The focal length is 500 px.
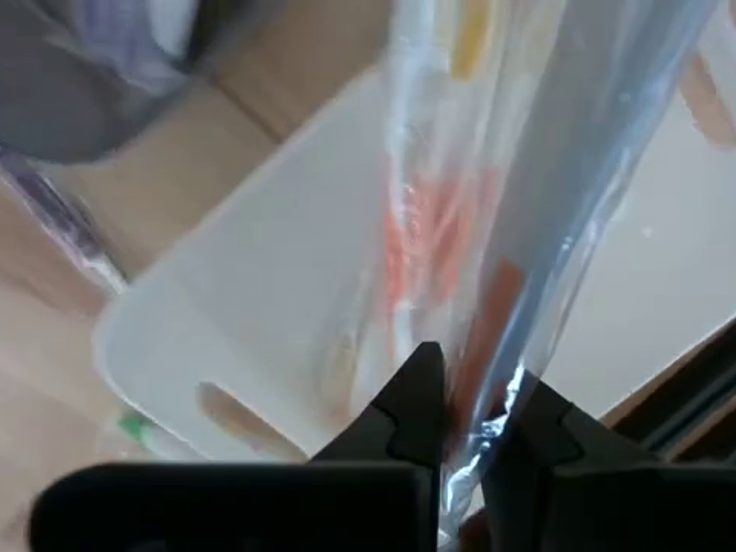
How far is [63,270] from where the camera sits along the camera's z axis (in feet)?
0.713

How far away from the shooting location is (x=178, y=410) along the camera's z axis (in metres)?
0.247

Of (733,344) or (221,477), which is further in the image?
(733,344)

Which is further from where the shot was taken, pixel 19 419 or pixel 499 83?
pixel 19 419

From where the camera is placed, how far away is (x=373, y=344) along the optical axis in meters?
0.233

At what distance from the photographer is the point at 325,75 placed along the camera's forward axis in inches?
7.74

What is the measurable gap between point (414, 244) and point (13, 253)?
163 mm

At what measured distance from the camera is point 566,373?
257 millimetres

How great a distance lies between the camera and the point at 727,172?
0.225m

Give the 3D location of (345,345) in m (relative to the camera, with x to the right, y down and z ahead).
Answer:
(-0.010, 0.033, 0.235)

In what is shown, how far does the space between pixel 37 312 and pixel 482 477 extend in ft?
0.696

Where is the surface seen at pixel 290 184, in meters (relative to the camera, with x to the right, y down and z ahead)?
(-0.032, -0.038, 0.211)

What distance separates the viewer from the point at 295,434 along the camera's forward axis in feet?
0.829

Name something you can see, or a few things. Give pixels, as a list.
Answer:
- clear-wrapped toothbrush [534,230]

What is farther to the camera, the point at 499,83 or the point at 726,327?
the point at 726,327

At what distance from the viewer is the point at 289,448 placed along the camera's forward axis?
0.839 feet

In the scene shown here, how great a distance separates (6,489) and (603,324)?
30.7cm

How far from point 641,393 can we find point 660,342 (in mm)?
33
